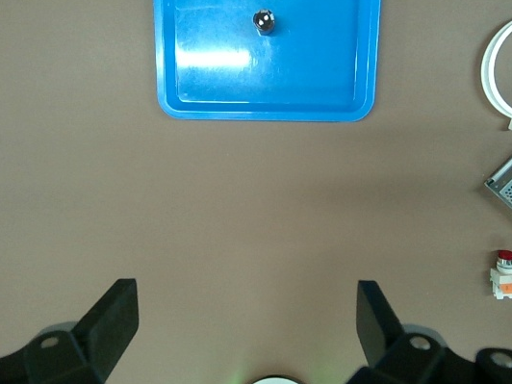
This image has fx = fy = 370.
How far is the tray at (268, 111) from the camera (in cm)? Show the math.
Real span: about 33.6 cm
Opposite edges: (154, 27), (378, 27)
Apparent span = 378 - 154 = 224 px
Distance from the camera = focal length * real span / apparent span = 370 * 33.6 / 224 = 55.5 cm
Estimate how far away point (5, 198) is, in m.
0.641
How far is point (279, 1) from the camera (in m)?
0.569
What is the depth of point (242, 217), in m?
0.636
